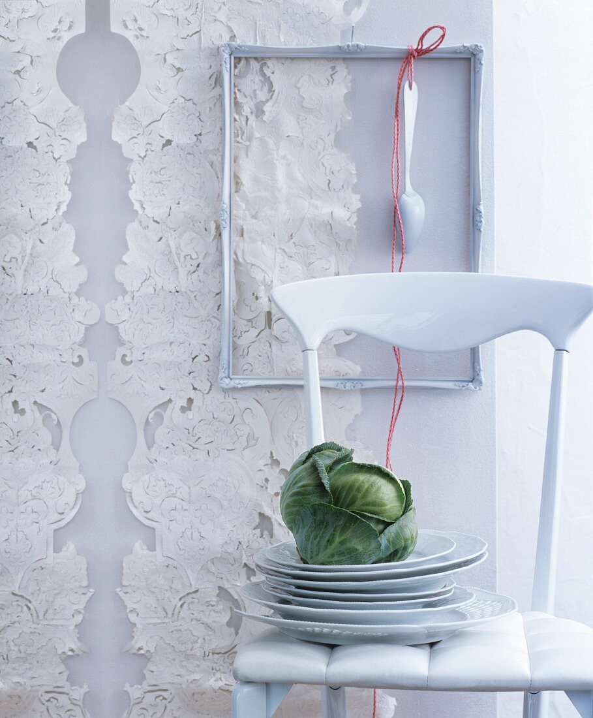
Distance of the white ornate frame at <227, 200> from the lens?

Approximately 1.69 m

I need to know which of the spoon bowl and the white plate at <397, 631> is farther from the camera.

The spoon bowl

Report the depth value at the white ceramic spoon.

Approximately 1.67 m

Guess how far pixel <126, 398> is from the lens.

Approximately 1.70 m

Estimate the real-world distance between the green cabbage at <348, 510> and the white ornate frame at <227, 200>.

Approximately 0.64 m

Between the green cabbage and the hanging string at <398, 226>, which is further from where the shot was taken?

The hanging string

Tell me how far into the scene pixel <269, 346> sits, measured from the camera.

Approximately 1.70 m

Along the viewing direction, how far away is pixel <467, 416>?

Approximately 1.70 m

